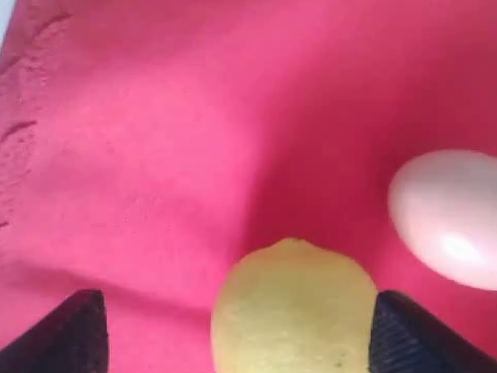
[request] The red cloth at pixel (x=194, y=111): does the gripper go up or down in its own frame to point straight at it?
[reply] up
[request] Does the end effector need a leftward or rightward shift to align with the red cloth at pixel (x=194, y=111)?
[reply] left
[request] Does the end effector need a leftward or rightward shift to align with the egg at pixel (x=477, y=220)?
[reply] right
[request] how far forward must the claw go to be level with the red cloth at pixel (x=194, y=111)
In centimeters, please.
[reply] 8.2
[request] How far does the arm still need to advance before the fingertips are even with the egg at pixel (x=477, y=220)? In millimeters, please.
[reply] 42
